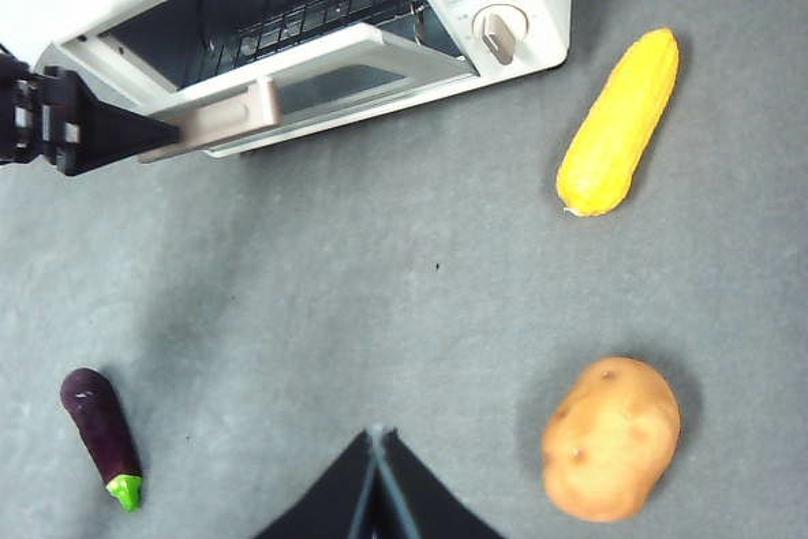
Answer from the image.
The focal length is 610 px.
If the gripper moves 30cm in the direction it points, is it still short of the potato at pixel x=612, y=440, or not? Return a boolean.
Answer:
False
Operator check: the potato at pixel x=612, y=440 left or right of TCP?
Answer:
Right
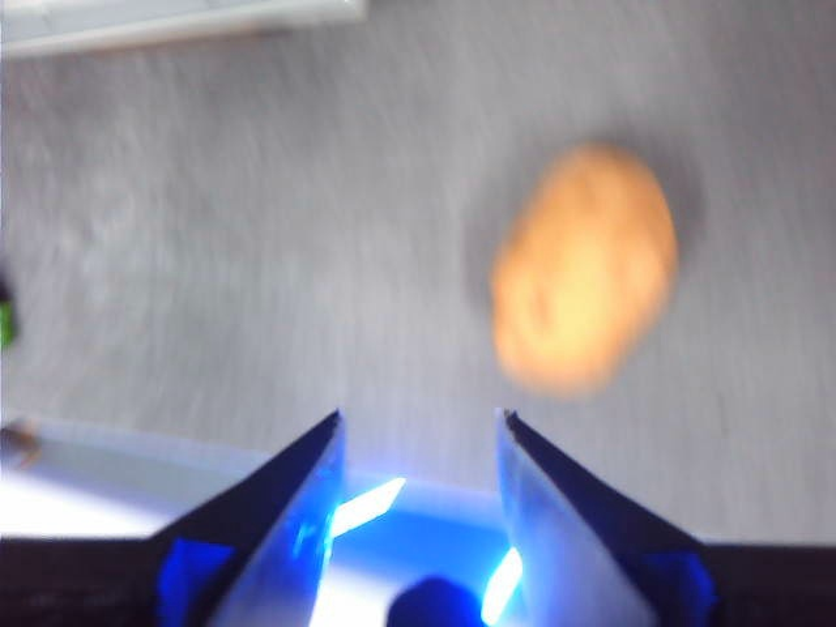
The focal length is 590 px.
If the gripper moves 14cm in the direction it points, is it still short of the blurred potato at pixel x=585, y=267, or not? Return a boolean.
Answer:
False
Operator check: the blurred potato at pixel x=585, y=267 left or right of TCP?
Answer:
Right
